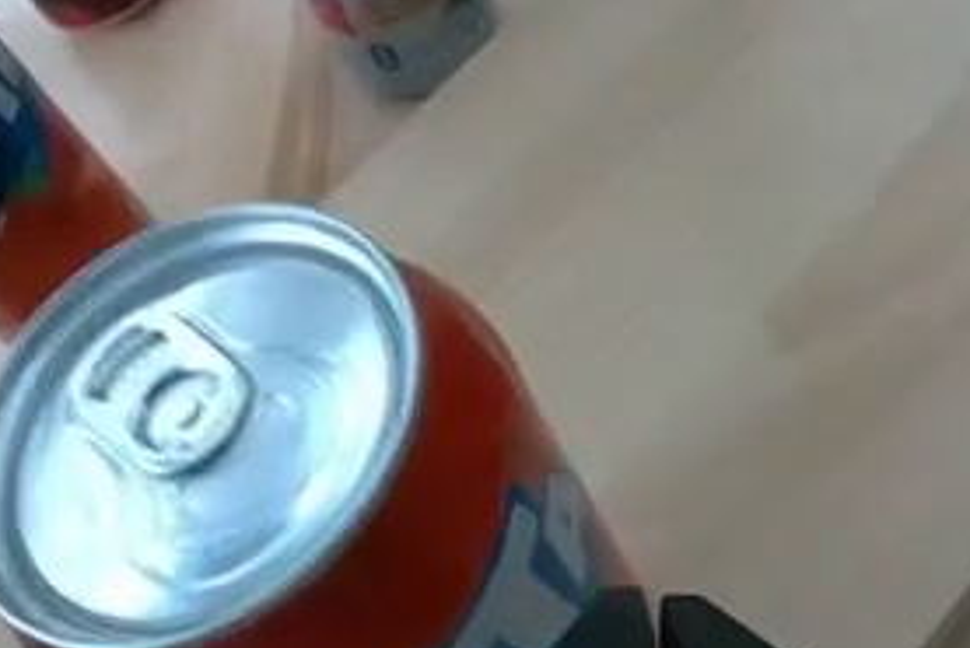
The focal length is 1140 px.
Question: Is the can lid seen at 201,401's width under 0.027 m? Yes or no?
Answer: No

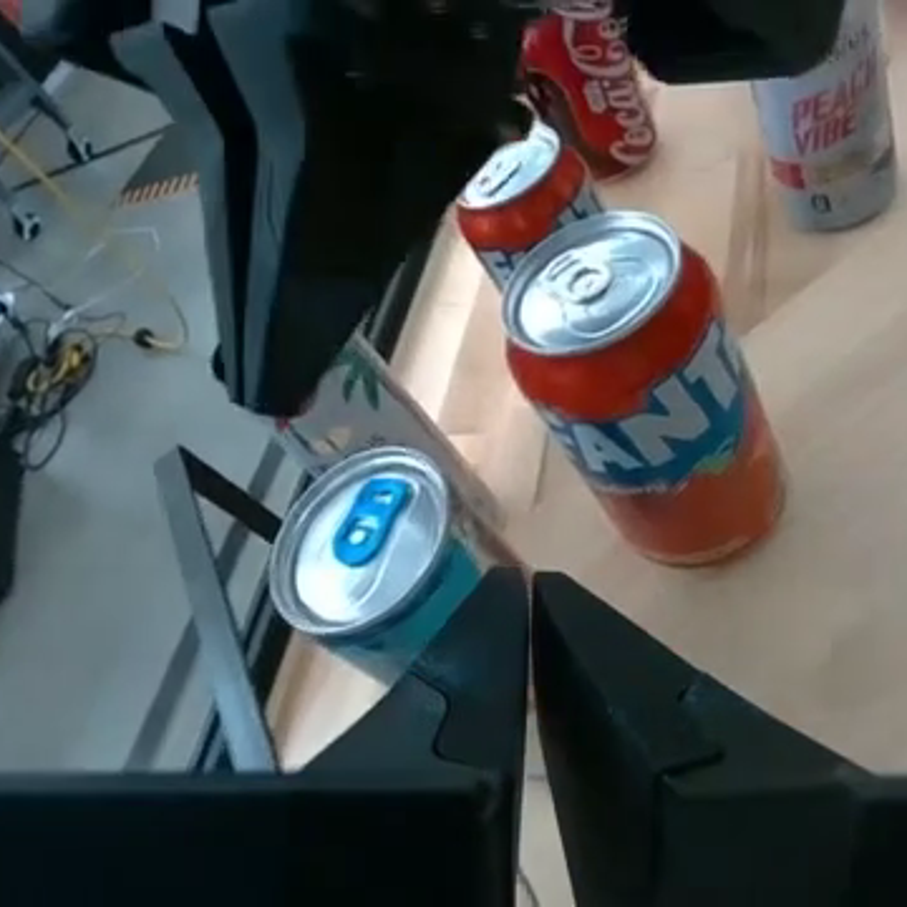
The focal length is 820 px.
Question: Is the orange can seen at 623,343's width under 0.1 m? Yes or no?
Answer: Yes

